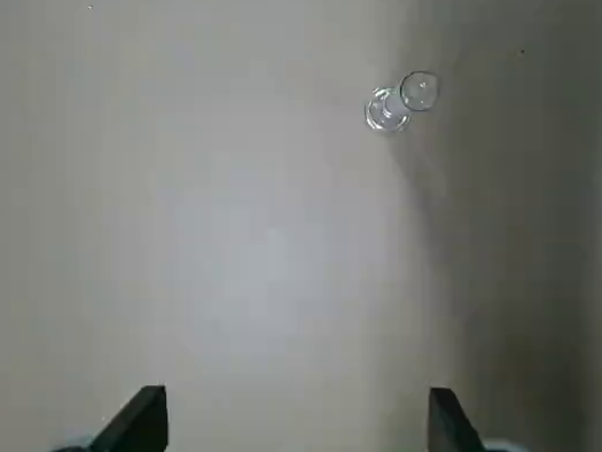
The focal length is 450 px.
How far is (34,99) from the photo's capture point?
2.000 feet

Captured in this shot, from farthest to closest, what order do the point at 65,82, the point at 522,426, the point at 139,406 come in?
the point at 522,426
the point at 65,82
the point at 139,406

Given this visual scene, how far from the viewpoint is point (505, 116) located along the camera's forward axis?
0.562 m

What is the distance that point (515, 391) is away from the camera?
0.631 metres

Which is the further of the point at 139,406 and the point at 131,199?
the point at 131,199

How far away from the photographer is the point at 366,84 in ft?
1.869

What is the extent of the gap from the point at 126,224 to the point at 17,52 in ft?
0.834

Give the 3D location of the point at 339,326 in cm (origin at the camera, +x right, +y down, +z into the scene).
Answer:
(5.7, 14.5, 63.4)

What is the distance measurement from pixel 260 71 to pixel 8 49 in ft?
1.072

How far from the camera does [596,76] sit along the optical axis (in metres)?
0.543

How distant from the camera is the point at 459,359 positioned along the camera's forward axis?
629 millimetres

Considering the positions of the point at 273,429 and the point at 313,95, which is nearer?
the point at 313,95

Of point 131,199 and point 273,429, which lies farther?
point 273,429

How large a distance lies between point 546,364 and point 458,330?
0.142 meters

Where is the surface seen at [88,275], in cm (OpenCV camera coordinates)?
(-30.5, 7.3, 65.2)

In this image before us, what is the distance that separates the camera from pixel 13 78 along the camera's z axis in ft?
1.991

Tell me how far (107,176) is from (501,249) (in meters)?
0.547

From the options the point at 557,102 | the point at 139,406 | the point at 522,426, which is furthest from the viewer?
the point at 522,426

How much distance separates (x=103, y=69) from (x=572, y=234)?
2.157ft

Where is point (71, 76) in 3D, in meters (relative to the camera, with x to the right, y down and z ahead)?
(-0.297, -0.194, 0.600)

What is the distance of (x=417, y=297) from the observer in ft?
2.023

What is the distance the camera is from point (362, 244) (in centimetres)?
60.9

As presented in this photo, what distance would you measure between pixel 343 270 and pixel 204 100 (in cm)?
29.1
